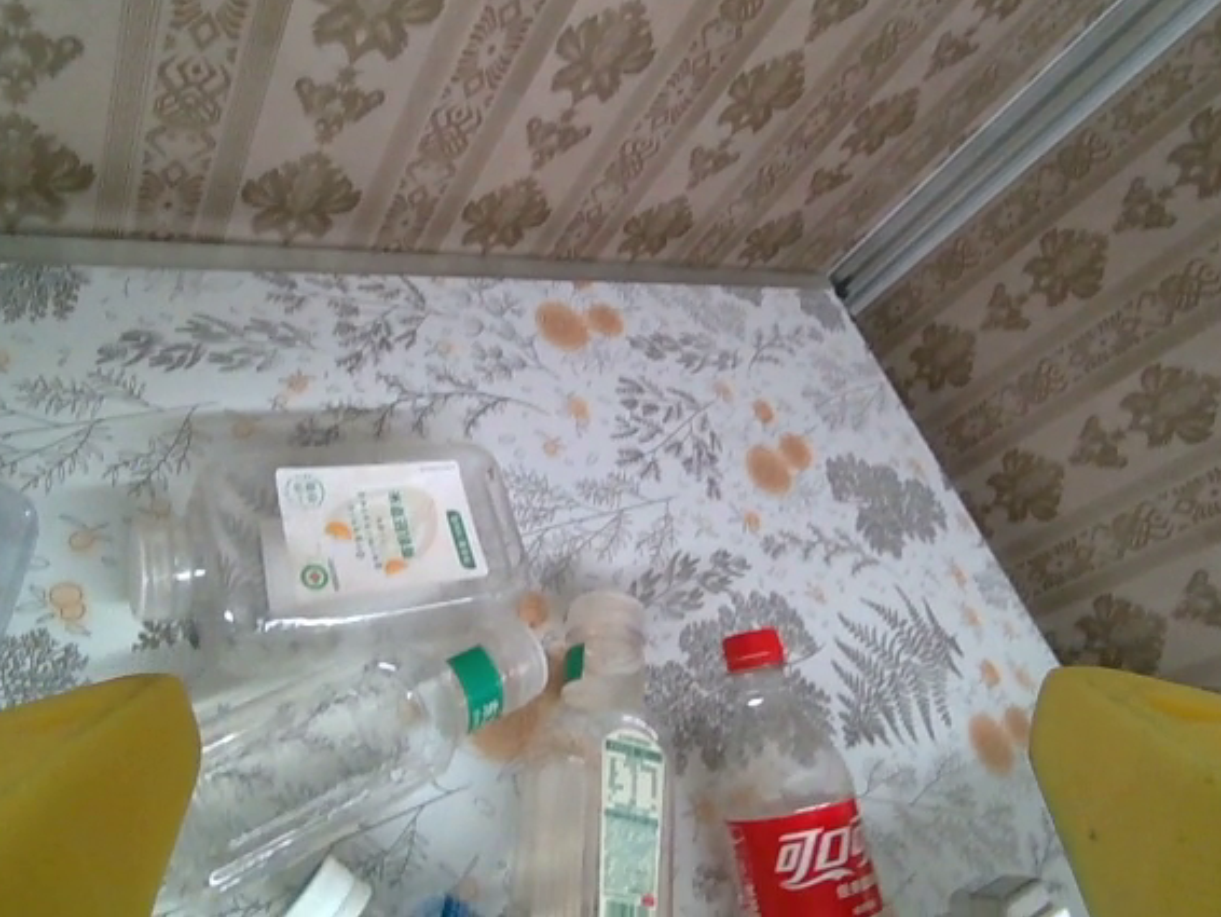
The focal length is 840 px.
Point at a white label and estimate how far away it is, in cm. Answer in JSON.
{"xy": [365, 529], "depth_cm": 36.5}
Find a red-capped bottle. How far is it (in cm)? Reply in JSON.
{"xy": [801, 855], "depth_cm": 35.8}
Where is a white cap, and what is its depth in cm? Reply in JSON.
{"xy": [333, 885], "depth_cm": 29.1}
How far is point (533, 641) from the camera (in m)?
0.382
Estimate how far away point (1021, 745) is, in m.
0.584
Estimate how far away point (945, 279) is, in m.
0.795
